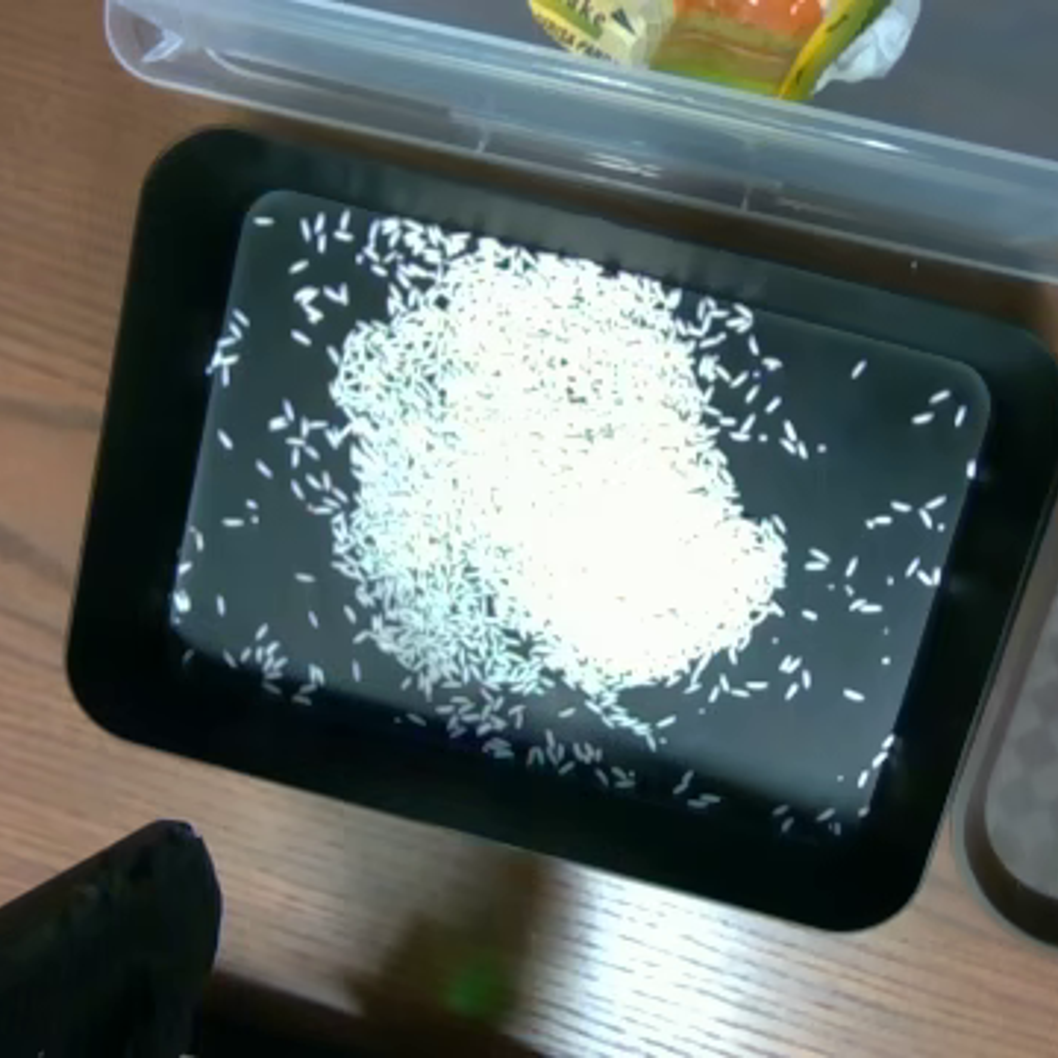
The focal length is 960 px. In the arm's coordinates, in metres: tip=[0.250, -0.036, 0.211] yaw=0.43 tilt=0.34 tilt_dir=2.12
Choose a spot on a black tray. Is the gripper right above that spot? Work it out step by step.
Black tray: at (824, 877)
Going straight down, the gripper lands at: (656, 551)
Error right in the image ≈ 0.056 m
Error up in the image ≈ -0.105 m
Image right, in the arm's axes = (cos(yaw), sin(yaw)) = (cos(0.43), sin(0.43)) = (0.909, 0.417)
Image up, in the arm's axes = (-sin(yaw), cos(yaw)) = (-0.417, 0.909)
Move = error right · image right + error up · image up = 0.056 · (0.909, 0.417) + (-0.105) · (-0.417, 0.909) = (0.095, -0.072) m
New position = tip + move = (0.250, -0.036) + (0.095, -0.072) = (0.345, -0.108) m
Length of the move = √(0.095² + (-0.072)²) = 0.119 m
Lined up (within 0.02 m)? 0.119 ≥ 0.02, so no
